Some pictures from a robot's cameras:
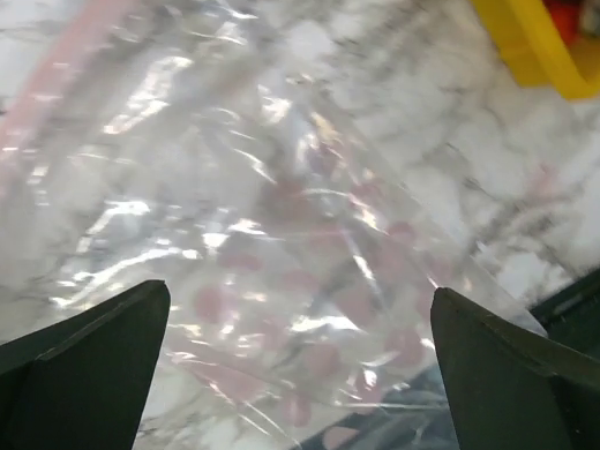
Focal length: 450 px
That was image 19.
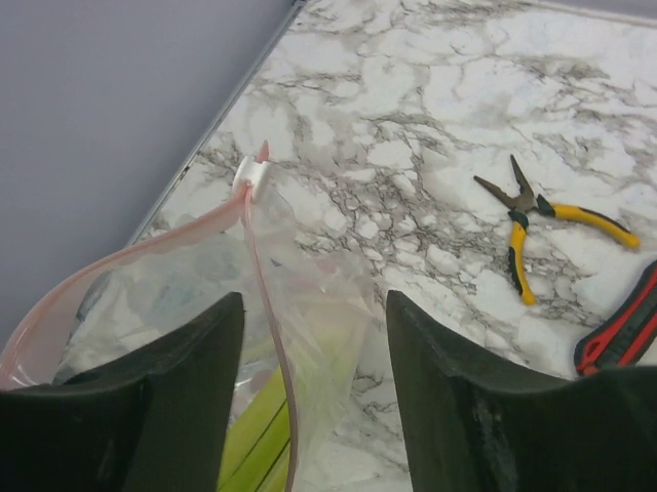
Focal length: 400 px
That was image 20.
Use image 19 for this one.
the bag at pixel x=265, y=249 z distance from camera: 31.0 cm.
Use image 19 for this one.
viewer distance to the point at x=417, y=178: 33.1 cm.
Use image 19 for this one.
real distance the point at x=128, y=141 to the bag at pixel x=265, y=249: 11.0 cm.
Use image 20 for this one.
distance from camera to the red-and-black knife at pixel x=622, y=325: 34.2 cm.
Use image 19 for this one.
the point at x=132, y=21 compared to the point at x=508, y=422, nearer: The point at x=508, y=422.
